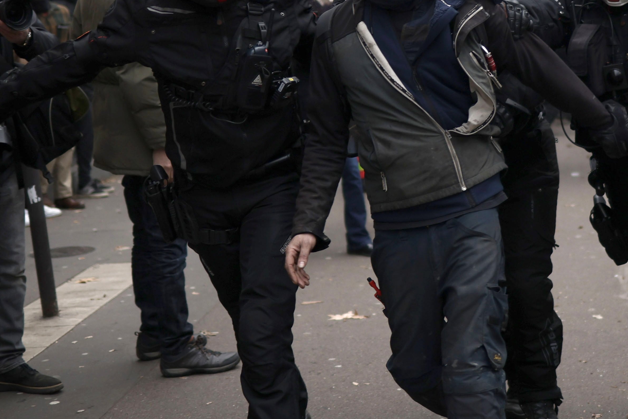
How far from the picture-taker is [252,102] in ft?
12.8

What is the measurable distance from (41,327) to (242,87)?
338 cm

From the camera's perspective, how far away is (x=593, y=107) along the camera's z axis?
12.1 ft

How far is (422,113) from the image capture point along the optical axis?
357cm

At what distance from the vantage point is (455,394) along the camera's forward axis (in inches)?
137

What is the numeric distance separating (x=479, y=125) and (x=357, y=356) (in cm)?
240

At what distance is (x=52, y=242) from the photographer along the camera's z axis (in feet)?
31.4

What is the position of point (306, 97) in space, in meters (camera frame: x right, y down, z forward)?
(-0.02, -0.38, 3.88)

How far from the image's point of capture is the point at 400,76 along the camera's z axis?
3.59 m

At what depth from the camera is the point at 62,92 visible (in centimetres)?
440

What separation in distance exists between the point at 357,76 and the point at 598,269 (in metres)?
4.10

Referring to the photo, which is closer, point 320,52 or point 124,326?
point 320,52

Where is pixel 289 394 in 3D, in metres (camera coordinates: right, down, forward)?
(-0.08, 0.61, 3.83)

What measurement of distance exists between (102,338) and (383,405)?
6.99 ft

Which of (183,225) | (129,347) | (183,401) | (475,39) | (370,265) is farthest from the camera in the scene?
(370,265)

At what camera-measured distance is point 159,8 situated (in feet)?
12.9

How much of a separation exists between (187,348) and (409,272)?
91.7 inches

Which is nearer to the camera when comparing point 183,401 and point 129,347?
point 183,401

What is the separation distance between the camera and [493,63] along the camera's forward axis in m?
3.59

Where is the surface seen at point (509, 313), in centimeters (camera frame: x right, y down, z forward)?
(74, 40, 433)

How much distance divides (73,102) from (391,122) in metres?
2.25

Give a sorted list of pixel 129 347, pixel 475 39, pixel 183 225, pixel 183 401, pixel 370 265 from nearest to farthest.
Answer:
pixel 475 39 → pixel 183 225 → pixel 183 401 → pixel 129 347 → pixel 370 265
